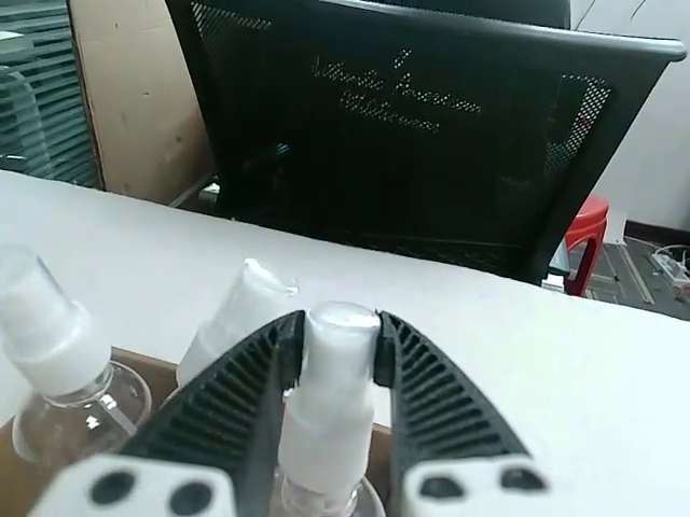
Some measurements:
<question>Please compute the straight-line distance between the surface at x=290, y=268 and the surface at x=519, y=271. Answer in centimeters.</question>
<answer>Roughly 30.8 cm in a straight line.</answer>
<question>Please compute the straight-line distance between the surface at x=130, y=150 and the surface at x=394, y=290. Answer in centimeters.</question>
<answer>Roughly 93.4 cm in a straight line.</answer>
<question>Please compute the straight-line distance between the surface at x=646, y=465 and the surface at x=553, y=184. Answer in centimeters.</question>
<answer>Roughly 29.8 cm in a straight line.</answer>
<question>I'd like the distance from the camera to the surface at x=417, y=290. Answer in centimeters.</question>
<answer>39.2 cm, roughly.</answer>
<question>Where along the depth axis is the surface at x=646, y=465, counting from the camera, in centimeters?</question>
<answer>27.2 cm, roughly.</answer>
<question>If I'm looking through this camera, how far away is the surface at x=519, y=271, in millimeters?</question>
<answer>I'd estimate 581 mm.</answer>
